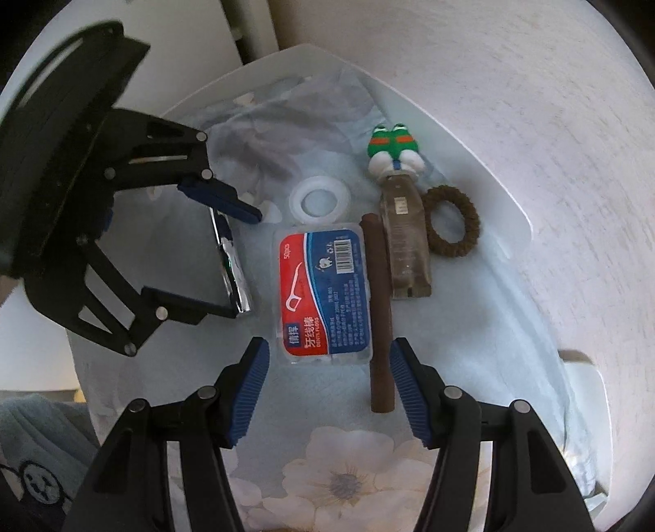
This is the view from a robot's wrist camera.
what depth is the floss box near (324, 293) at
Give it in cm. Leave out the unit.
10.3

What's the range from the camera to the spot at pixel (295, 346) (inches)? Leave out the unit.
4.0

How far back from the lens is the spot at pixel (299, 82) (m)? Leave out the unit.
0.166

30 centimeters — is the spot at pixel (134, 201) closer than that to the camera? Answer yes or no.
Yes.

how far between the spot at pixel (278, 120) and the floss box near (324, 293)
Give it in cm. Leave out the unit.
13.9

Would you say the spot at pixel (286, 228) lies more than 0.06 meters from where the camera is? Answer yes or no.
Yes.

